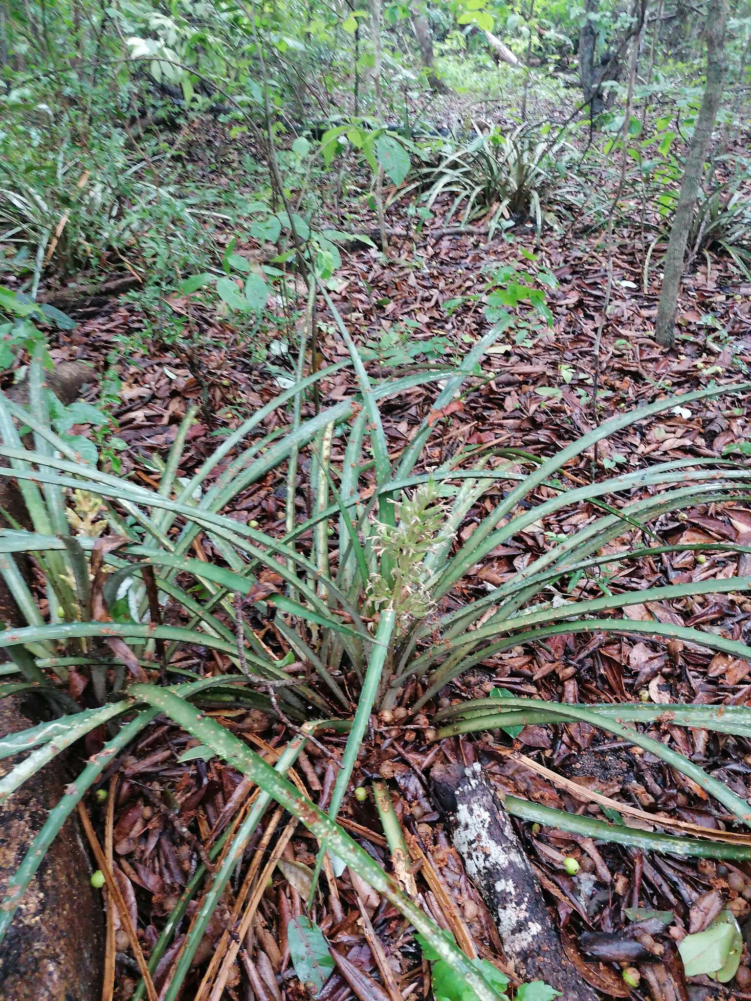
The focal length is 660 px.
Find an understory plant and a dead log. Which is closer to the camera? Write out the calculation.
Understory plant: pixel (495, 177), depth ≈ 431.3 cm
Dead log: pixel (88, 293), depth ≈ 318.1 cm
Depths: 318.1 < 431.3
Closer to the camera: dead log
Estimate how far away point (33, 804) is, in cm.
145.8
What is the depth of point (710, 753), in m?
1.849
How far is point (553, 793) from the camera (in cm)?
172.4
